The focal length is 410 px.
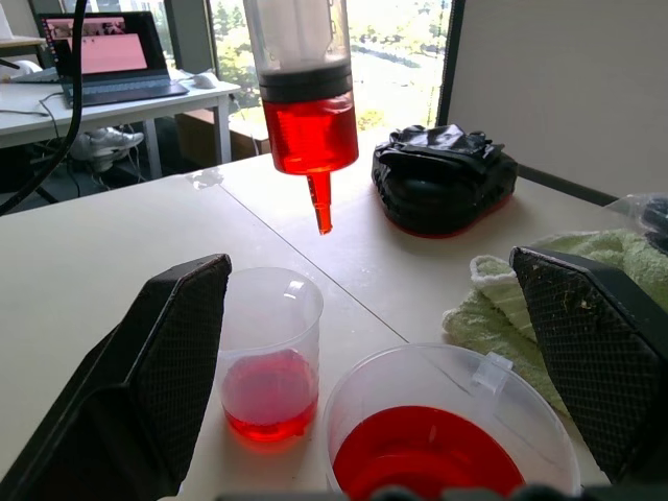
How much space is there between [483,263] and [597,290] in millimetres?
346

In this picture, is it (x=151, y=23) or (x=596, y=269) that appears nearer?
(x=596, y=269)

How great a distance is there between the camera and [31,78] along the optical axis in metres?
1.14

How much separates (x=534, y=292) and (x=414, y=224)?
0.41 metres

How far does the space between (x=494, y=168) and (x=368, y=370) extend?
1.463 ft

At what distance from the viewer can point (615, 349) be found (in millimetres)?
65

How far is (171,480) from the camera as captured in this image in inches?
2.64

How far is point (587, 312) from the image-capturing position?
7.2cm

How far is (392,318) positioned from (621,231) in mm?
225

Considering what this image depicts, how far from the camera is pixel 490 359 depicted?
209mm

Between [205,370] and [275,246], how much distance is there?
404 mm

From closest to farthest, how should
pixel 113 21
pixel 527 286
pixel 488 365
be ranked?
1. pixel 527 286
2. pixel 488 365
3. pixel 113 21

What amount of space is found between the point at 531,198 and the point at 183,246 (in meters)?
0.48

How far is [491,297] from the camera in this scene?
13.13 inches

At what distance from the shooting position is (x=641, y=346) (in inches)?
2.38

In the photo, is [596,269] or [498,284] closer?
[596,269]

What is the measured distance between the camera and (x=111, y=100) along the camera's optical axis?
0.95 m

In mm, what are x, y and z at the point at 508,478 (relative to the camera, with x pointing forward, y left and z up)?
(191, -86, -108)

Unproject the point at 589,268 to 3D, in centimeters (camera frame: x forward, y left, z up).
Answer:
(7.6, -4.9, -0.4)

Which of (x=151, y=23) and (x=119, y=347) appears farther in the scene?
(x=151, y=23)

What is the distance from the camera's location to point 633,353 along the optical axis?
6.2cm

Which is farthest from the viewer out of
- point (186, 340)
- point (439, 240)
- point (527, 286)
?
point (439, 240)

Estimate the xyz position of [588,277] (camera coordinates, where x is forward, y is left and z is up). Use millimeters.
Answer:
(74, -48, -5)
